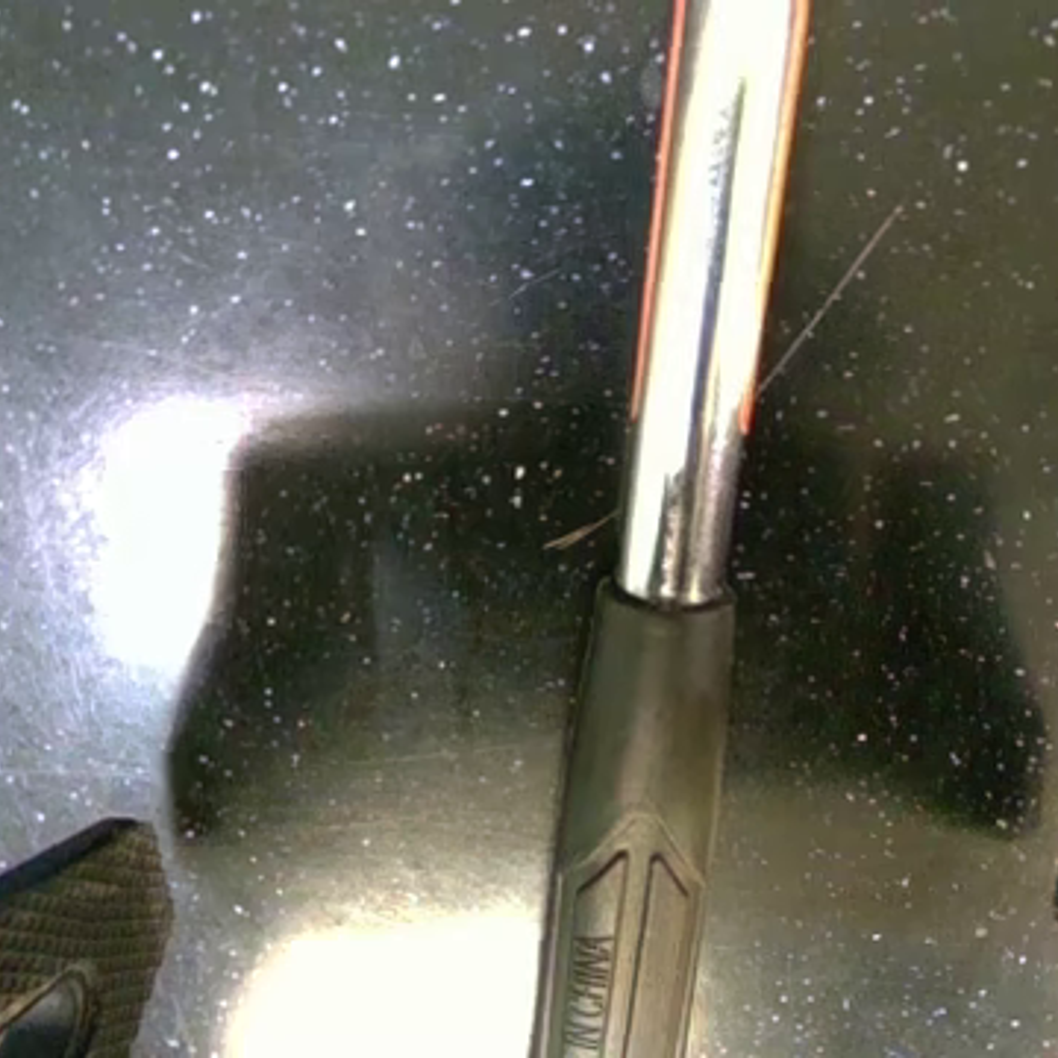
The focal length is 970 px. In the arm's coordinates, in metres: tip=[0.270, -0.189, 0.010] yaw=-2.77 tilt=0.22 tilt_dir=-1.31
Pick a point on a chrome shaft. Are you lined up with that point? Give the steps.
Chrome shaft: at (709, 265)
Going straight down, the gripper lands at: (618, 833)
Gap right in the picture: about 0.007 m
Gap up in the picture: about 0.057 m
Picture right, in the arm's axes = (cos(yaw), sin(yaw)) = (cos(-2.77), sin(-2.77)) = (-0.932, -0.363)
Picture up, in the arm's axes = (-sin(yaw), cos(yaw)) = (0.363, -0.932)
Move = gap right * picture right + gap up * picture up = 0.007 * (-0.932, -0.363) + 0.057 * (0.363, -0.932) = (0.014, -0.056) m
Goal = tip + move = (0.270, -0.189) + (0.014, -0.056) = (0.284, -0.245) m
Distance to move = sqrt(0.014^2 + (-0.056)^2) = 0.058 m
Lined up (within 0.02 m)? 0.058 >= 0.02, so no
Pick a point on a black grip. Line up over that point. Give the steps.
Black grip: at (627, 824)
Going straight down, the gripper lands at: (618, 833)
Gap right in the picture: about 0.001 m
Gap up in the picture: about 0.005 m
Picture right, in the arm's axes = (cos(yaw), sin(yaw)) = (cos(-2.77), sin(-2.77)) = (-0.932, -0.363)
Picture up, in the arm's axes = (-sin(yaw), cos(yaw)) = (0.363, -0.932)
Move = gap right * picture right + gap up * picture up = 0.001 * (-0.932, -0.363) + 0.005 * (0.363, -0.932) = (0.001, -0.005) m
Goal = tip + move = (0.270, -0.189) + (0.001, -0.005) = (0.271, -0.194) m
Distance to move = sqrt(0.001^2 + (-0.005)^2) = 0.005 m
Already lined up (within 0.02 m)? 0.005 < 0.02, so yes
